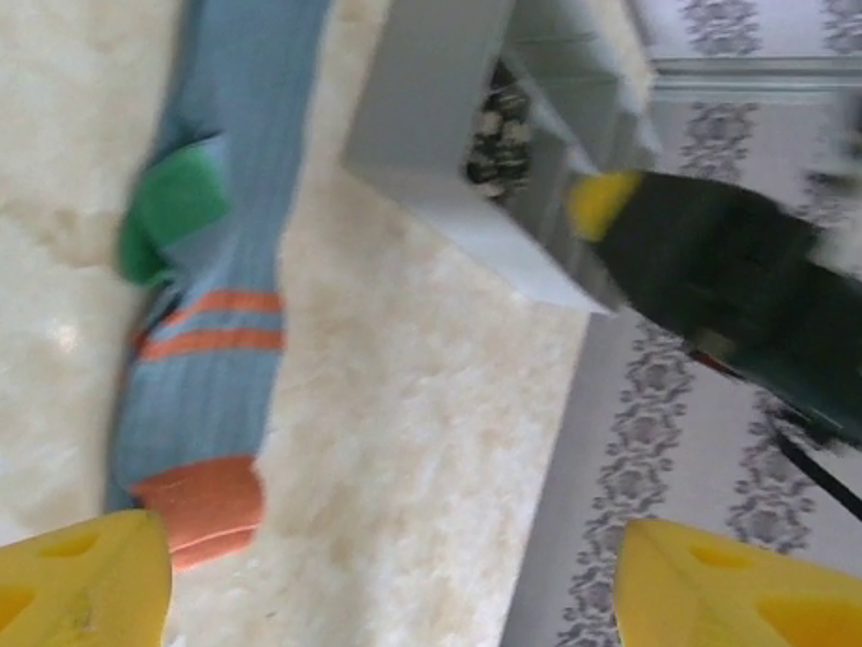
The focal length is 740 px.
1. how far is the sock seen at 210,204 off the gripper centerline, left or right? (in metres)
0.082 metres to the left
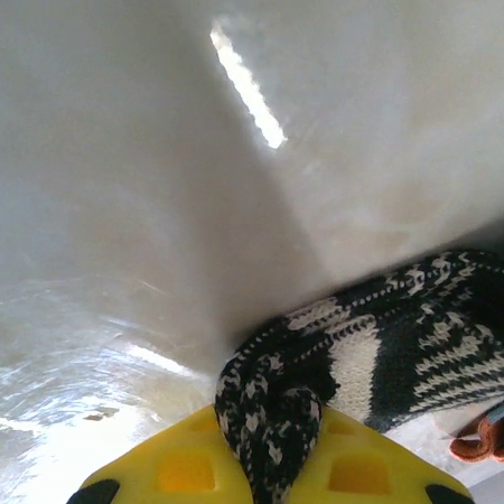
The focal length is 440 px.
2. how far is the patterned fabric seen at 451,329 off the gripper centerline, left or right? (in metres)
0.034 metres to the right
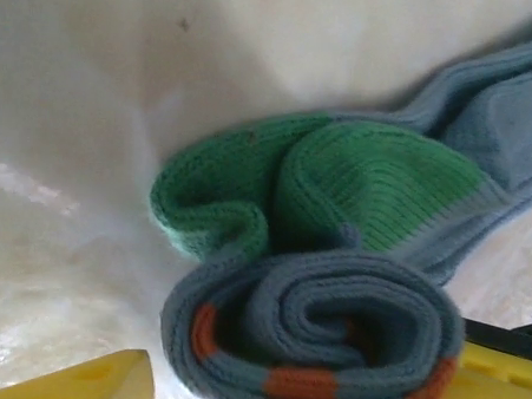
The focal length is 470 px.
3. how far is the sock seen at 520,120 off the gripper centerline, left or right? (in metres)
0.059 metres to the right
